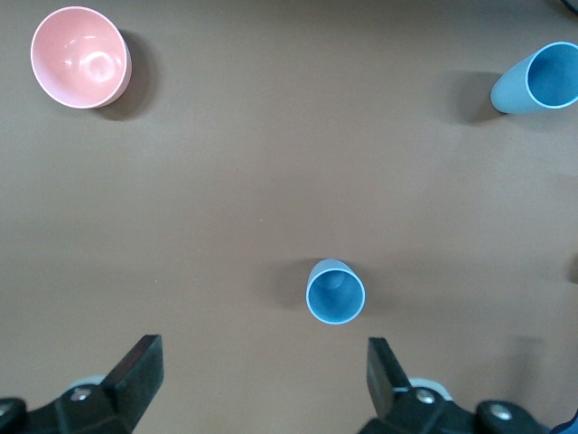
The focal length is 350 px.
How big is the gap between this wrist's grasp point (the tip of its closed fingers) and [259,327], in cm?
43.9

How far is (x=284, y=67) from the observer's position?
52.8 centimetres

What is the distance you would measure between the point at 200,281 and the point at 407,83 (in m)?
0.45

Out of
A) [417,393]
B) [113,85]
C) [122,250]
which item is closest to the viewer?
[417,393]

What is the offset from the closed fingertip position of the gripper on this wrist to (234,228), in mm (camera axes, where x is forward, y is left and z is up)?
(398, 80, 44)

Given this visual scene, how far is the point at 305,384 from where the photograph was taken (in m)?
0.59

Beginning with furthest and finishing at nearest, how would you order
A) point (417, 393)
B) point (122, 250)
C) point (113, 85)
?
point (122, 250) > point (113, 85) > point (417, 393)

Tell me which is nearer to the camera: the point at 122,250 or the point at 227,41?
the point at 227,41

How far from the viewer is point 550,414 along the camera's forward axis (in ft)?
1.94

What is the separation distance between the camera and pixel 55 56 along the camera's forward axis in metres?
0.50

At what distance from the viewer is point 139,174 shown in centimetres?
55.4

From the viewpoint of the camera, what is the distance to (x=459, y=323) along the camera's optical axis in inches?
22.60

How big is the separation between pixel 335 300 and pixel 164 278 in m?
0.28

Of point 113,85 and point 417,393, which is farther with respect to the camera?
point 113,85

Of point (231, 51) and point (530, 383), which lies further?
point (530, 383)

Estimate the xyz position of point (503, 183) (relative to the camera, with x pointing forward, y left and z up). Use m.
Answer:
(0.543, -0.332, 0.054)

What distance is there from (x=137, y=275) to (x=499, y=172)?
0.60 meters

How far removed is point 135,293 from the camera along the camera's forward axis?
0.58 meters

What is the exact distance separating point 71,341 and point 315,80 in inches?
23.38

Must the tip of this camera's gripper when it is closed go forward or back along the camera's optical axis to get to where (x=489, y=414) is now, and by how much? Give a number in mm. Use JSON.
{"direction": "back", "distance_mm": 69}

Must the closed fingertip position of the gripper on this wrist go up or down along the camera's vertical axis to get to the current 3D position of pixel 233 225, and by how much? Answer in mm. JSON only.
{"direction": "up", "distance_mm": 48}

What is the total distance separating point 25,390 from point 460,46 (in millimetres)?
914

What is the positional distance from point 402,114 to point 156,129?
38.1 centimetres

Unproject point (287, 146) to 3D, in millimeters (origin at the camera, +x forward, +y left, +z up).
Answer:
(543, 6, 112)

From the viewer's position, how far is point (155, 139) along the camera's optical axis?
54.6cm

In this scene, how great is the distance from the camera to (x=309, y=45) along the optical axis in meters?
0.52

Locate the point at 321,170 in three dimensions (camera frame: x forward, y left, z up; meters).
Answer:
(0.547, -0.048, 0.075)
